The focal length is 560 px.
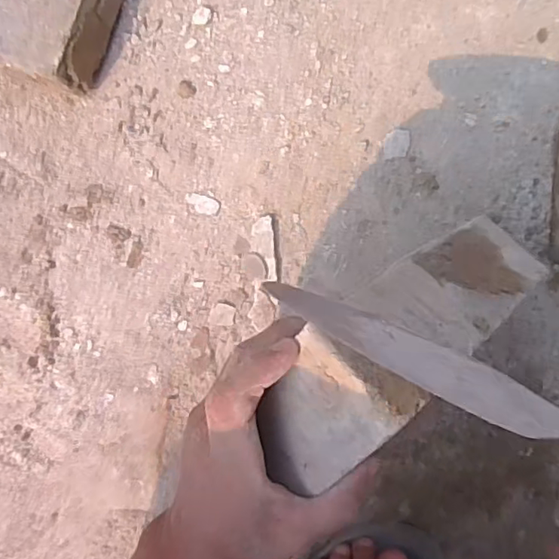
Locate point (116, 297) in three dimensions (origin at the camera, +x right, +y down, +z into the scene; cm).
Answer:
(-13.6, 1.4, 46.5)

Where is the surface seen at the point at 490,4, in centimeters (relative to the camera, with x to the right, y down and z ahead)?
(16.7, -21.8, 43.6)

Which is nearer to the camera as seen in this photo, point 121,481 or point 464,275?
point 464,275

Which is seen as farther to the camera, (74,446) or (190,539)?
(74,446)

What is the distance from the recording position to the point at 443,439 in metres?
0.472

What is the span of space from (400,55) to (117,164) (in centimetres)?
24.6

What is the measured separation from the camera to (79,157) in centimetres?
46.1

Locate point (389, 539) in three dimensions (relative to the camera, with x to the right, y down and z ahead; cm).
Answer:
(9.0, 21.1, 46.0)

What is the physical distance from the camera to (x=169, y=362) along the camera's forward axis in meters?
0.471

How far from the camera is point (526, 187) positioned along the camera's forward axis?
0.448 metres

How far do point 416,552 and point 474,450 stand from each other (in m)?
0.095

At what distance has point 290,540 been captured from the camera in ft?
0.900

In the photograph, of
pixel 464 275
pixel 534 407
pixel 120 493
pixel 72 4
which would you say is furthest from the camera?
pixel 120 493

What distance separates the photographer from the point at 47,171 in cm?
46.3

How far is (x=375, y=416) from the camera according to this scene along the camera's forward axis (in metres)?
0.243

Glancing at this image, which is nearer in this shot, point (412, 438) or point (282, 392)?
point (282, 392)

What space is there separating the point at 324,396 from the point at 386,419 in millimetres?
32

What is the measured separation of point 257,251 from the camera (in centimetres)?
45.3

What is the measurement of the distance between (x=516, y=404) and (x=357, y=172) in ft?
0.877

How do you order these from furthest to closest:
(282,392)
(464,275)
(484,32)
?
1. (484,32)
2. (464,275)
3. (282,392)

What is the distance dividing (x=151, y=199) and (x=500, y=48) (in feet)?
1.008

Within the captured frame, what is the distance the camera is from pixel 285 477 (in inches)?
11.56

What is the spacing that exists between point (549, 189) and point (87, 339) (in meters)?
0.397
